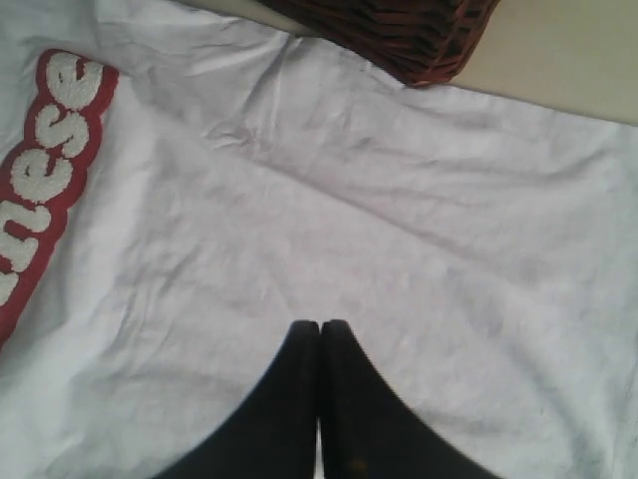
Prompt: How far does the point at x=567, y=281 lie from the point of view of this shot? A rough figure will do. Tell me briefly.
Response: The point at x=567, y=281 lies at roughly 30 centimetres from the camera.

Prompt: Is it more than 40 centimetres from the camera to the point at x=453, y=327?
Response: No

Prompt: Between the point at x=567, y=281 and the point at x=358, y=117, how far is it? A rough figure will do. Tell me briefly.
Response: distance from the point at x=358, y=117 to the point at x=567, y=281 is roughly 17 centimetres

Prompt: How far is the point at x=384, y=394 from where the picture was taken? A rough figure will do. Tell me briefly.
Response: From where the picture was taken, the point at x=384, y=394 is about 8 centimetres away.

